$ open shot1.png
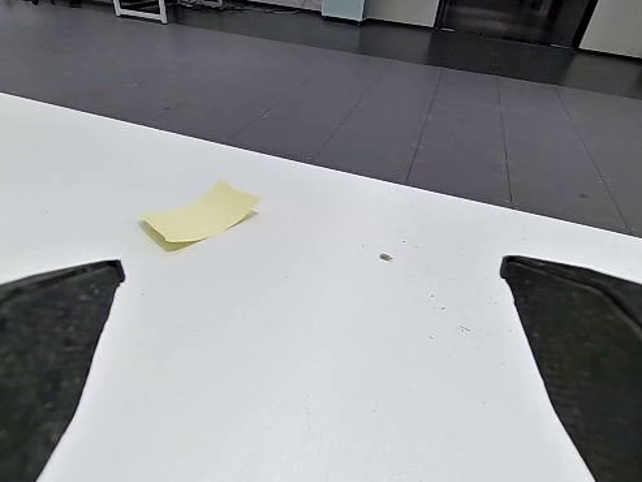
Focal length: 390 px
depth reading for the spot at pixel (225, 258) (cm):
32.6
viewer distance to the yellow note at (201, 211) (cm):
37.6
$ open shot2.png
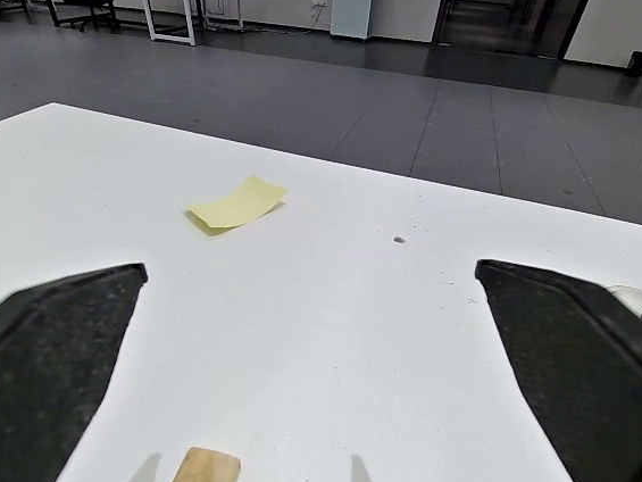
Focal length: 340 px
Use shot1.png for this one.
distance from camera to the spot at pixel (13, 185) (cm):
39.6
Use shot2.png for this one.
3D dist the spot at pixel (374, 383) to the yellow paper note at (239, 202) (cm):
24.6
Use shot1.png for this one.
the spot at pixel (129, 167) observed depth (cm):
44.0
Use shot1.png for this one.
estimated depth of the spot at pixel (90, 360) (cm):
8.6
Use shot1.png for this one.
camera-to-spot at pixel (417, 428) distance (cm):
21.3
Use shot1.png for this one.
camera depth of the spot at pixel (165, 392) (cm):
22.4
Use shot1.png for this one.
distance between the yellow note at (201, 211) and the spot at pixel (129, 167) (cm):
12.5
